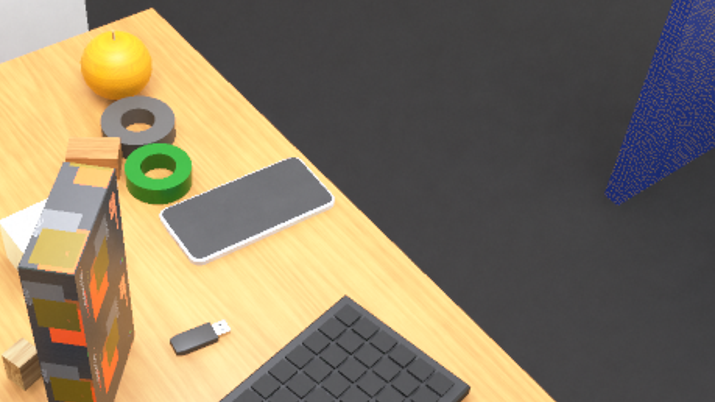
> Am I right that the spot at (126, 36) is closer to the camera than the box near (80, 298), or not? Yes or no?
No.
> The spot at (259, 345) is how far from the camera?
0.859m.
> Distance, the spot at (567, 360) to the box near (80, 298)?
1.391m.
